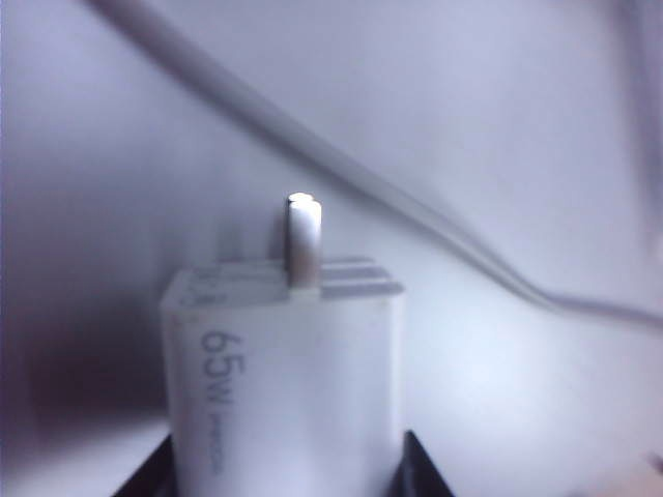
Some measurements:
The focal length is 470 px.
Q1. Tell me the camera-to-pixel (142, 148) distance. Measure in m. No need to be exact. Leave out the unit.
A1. 0.10

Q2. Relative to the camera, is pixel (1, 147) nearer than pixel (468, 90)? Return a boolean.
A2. true

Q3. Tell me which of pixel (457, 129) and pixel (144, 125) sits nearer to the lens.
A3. pixel (144, 125)

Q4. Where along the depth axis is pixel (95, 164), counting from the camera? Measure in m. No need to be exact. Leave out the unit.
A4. 0.10

